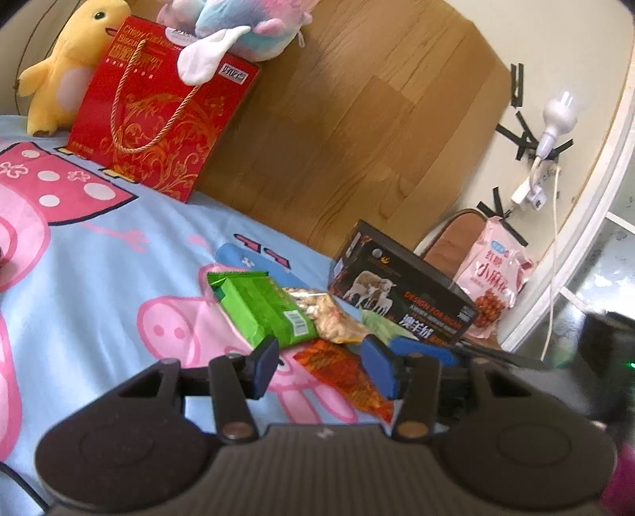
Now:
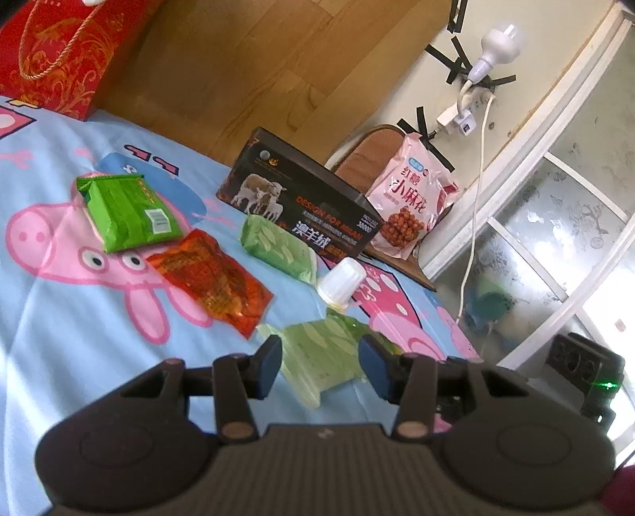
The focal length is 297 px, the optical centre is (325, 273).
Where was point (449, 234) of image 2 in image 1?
[525, 308]
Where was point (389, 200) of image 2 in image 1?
[475, 284]
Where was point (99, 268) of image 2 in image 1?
hidden
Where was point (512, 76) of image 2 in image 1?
[570, 141]
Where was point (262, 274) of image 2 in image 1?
hidden
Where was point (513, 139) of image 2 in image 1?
[577, 204]
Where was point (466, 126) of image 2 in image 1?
[538, 202]
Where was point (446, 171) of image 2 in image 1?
[522, 248]
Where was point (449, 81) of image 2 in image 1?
[518, 158]
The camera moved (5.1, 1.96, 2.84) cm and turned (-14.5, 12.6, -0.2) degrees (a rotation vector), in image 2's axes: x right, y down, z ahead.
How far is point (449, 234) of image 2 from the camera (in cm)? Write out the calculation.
Match in image 1: (525, 308)
Lens distortion: too large to triangulate
Estimated depth ≈ 77.1 cm
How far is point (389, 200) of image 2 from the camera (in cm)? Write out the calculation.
Match in image 1: (475, 284)
Lens distortion: too large to triangulate
Estimated depth ≈ 53.0 cm
